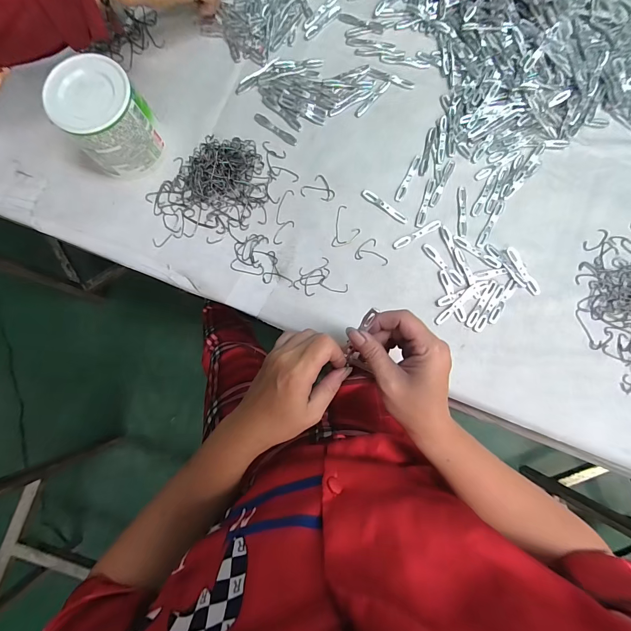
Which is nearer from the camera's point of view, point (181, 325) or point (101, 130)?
point (101, 130)

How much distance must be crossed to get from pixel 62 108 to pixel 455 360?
52.8 cm

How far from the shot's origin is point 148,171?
0.42 meters

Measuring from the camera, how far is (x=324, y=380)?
0.30 metres

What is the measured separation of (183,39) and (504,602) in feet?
2.26

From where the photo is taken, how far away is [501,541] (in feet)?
0.70

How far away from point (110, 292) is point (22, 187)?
76.5cm

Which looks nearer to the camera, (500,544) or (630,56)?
(500,544)

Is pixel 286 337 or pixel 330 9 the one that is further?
pixel 330 9

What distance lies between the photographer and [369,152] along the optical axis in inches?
16.83

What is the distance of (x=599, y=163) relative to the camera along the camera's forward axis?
16.98 inches

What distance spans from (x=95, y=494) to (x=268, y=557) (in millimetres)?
1261

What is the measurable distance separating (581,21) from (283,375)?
63.4 centimetres

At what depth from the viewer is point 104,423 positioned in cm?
111.5

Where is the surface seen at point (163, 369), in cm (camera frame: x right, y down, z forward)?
(-55.1, 19.7, 115.4)

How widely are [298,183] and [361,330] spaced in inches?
9.61

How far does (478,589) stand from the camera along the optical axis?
0.19m

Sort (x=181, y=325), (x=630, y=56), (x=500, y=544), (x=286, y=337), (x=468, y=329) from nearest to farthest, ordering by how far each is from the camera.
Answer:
(x=500, y=544)
(x=286, y=337)
(x=468, y=329)
(x=630, y=56)
(x=181, y=325)

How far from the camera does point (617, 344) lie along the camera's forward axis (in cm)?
39.9

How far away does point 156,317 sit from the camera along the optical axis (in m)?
1.14

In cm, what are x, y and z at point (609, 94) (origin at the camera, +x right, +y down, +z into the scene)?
(40.5, -30.4, 43.9)

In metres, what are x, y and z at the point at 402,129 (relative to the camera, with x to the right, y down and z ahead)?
(0.119, -0.256, 0.437)

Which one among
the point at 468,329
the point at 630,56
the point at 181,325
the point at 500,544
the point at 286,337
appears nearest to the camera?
the point at 500,544
